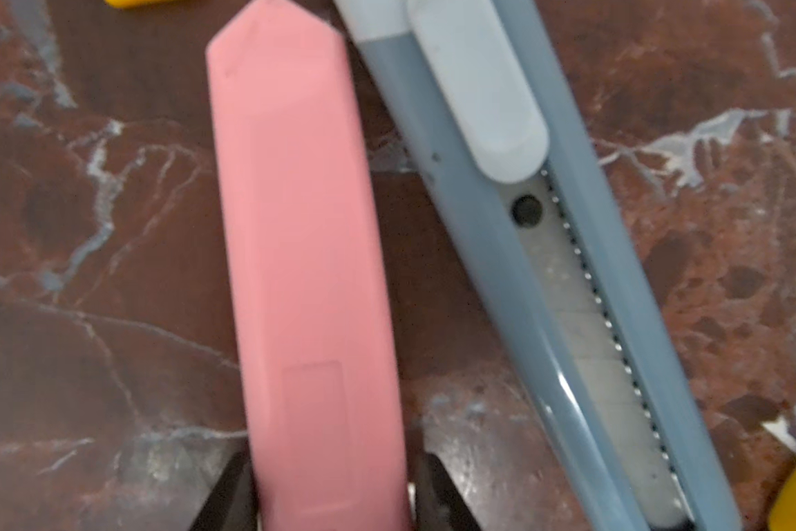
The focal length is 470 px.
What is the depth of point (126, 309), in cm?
9.0
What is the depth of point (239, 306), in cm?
7.9
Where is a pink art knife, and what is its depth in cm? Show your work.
Location: (305, 235)
Edge pixels: (235, 326), (390, 307)
Size in the image = √((390 - 235)² + (326 - 307)²) = 156 px
Physical size ≈ 2.6 cm
Depth = focal length · physical size / size in the image = 470 · 2.6 / 156 = 7.8 cm
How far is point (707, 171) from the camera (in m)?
0.090
